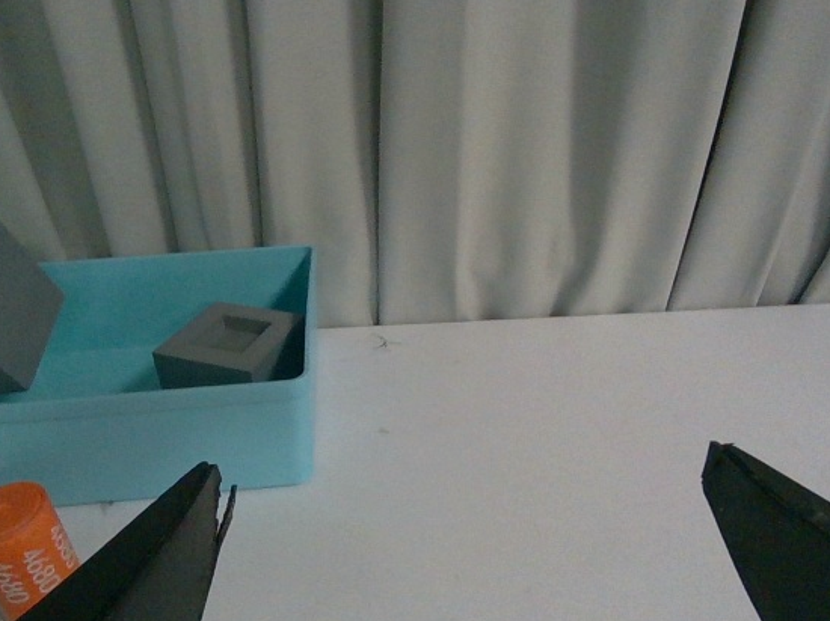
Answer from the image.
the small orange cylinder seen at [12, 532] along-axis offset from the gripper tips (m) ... 0.15
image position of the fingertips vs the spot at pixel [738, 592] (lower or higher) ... higher
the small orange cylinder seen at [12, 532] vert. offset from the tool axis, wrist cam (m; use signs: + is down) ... +0.19
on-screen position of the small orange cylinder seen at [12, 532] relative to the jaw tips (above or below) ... below
